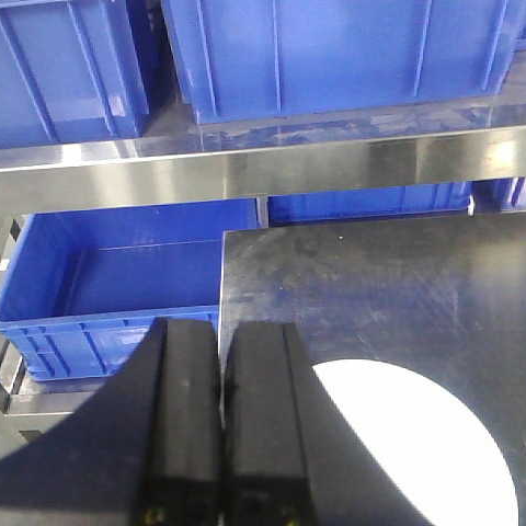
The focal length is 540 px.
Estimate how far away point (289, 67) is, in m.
0.459
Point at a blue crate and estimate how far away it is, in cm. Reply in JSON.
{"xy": [91, 276], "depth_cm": 109.2}
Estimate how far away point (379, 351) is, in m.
0.449
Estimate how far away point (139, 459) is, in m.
0.068
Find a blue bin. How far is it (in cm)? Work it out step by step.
Position in the image: (254, 59)
Opposite edges: (175, 61), (510, 61)
Apparent size = 510 − 175 = 335 px
True size ≈ 28.5 cm
Distance = focal length × true size ÷ apparent size = 540 × 28.5 ÷ 335 = 45.9 cm
